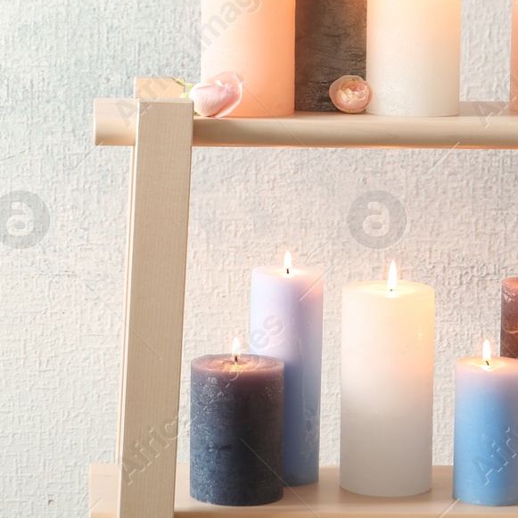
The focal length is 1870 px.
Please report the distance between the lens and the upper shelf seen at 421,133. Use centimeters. About 132.8 cm
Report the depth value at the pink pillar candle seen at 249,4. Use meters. About 1.349 m
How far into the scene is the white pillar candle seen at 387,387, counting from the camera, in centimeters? About 138.6 cm
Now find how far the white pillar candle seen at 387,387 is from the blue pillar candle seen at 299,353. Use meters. About 0.070 m
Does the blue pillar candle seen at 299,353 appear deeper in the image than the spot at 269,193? No
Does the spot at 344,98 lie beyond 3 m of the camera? No
